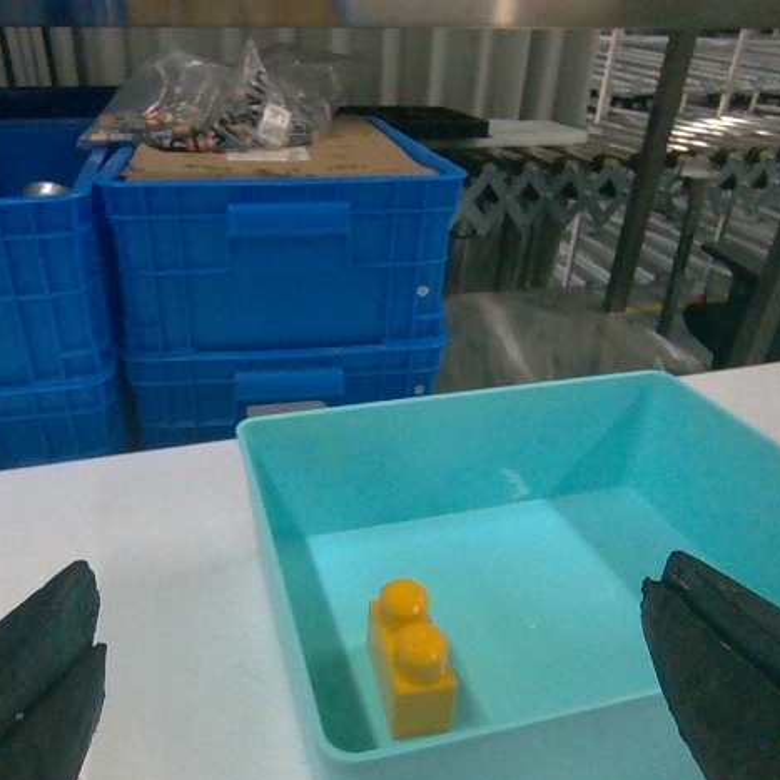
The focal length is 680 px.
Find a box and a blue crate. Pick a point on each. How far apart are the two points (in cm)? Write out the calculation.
Box: at (192, 400), depth ≈ 65.5 cm
Blue crate: at (244, 263), depth ≈ 59.7 cm
Gap in the image plane ≈ 13.2 cm
Depth gap = 65.5 − 59.7 = 5.8 cm
Distance = √(gap in the image plane² + depth gap²) = √(13.2² + 5.8²) = 14.4 cm
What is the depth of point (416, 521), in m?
0.497
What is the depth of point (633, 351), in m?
1.390
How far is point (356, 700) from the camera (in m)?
0.366
